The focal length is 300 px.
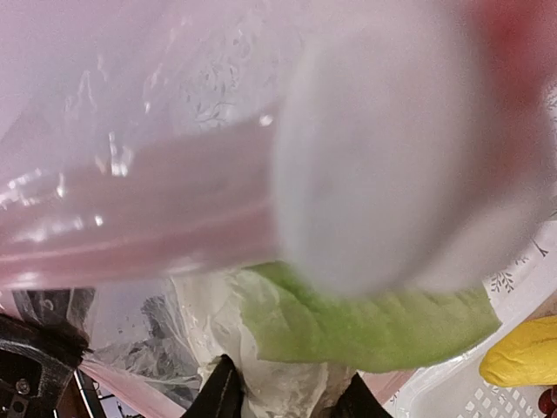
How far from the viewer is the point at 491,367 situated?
0.475ft

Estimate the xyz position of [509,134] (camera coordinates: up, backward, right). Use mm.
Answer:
(32, -101, 101)

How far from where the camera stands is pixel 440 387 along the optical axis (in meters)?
0.136

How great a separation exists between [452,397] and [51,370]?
212 millimetres

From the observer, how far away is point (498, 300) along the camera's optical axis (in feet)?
0.589

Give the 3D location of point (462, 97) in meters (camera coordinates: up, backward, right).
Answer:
(0.045, -0.101, 0.075)

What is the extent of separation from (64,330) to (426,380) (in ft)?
0.545

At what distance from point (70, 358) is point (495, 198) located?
6.20 inches

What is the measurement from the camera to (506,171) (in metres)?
0.103

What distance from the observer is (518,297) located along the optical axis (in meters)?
0.167

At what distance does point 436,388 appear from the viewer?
0.437 ft

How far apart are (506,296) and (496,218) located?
124 millimetres

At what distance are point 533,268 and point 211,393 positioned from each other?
22.3cm

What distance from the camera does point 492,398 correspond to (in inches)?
5.75

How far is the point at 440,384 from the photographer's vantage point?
0.133 meters

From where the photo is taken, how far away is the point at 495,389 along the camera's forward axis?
150mm

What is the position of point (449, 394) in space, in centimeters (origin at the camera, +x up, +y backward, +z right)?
(-12.0, -14.3, 10.9)
